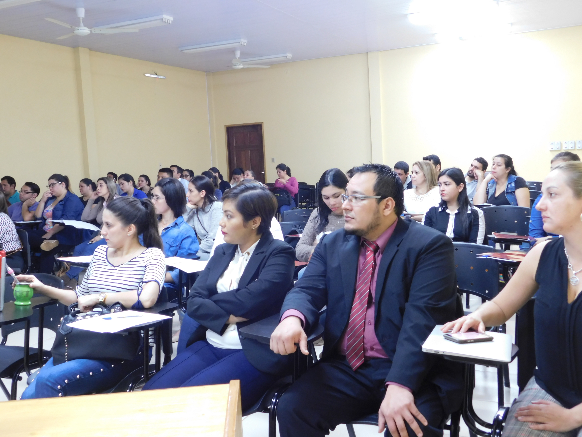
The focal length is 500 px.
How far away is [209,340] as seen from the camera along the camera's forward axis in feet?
6.73

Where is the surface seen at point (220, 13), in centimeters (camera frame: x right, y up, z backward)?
(-102, 297, -718)

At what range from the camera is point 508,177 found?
5348 mm

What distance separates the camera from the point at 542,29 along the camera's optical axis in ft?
29.1

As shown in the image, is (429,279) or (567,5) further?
(567,5)

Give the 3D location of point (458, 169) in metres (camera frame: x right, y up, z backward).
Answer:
(1.38, 0.41, -4.09)

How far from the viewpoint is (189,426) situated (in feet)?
3.69

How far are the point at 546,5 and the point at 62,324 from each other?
806 cm

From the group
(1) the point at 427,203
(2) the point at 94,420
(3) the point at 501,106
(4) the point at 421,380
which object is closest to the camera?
(2) the point at 94,420

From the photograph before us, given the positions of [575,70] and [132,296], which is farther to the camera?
[575,70]

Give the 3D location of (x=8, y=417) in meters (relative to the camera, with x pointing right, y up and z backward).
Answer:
(-0.69, -0.48, -1.20)

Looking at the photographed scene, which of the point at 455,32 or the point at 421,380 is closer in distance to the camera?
the point at 421,380

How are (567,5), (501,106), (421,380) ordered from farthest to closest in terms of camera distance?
(501,106) → (567,5) → (421,380)

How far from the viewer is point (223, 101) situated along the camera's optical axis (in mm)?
11930

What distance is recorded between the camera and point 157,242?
101 inches

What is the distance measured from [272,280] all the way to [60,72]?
8.29 meters

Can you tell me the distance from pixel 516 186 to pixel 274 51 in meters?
6.12

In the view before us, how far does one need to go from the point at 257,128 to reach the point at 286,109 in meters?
0.89

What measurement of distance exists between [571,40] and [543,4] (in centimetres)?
185

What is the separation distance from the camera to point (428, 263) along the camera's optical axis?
5.49 ft

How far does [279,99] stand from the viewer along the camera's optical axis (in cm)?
1129

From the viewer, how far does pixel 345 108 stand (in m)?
10.7

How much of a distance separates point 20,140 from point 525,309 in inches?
331
